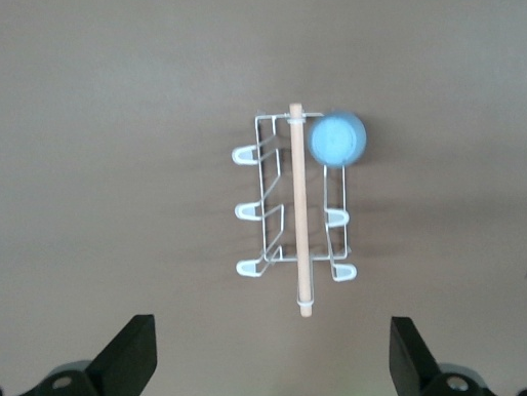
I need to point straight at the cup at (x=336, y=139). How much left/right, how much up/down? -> Approximately 5.4 centimeters right and 9.4 centimeters up.
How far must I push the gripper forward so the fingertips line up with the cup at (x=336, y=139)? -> Approximately 29.5 centimeters.
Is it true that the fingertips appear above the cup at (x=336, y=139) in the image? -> No.
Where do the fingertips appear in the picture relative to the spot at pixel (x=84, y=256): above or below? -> The fingertips appear below the spot at pixel (x=84, y=256) in the picture.
